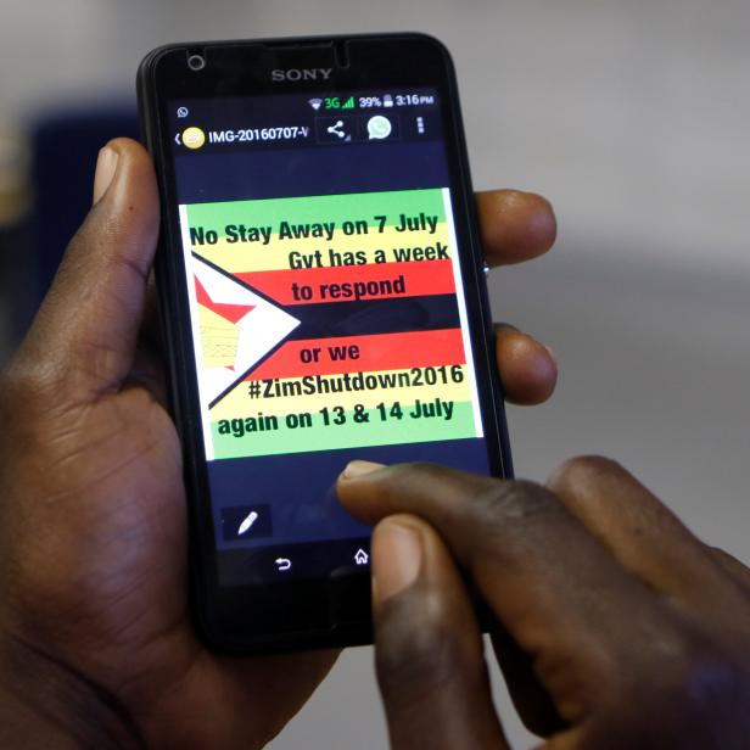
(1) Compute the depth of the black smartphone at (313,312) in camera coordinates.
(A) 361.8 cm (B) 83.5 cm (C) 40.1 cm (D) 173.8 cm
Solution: C
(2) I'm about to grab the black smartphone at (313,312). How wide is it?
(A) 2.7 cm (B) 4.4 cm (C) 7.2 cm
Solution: C
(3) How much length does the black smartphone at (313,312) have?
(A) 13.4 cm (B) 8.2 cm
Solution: A
